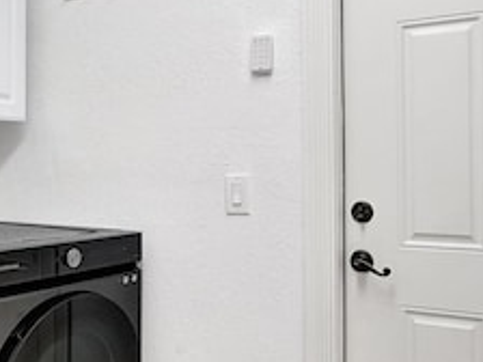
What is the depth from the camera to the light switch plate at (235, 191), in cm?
202.1
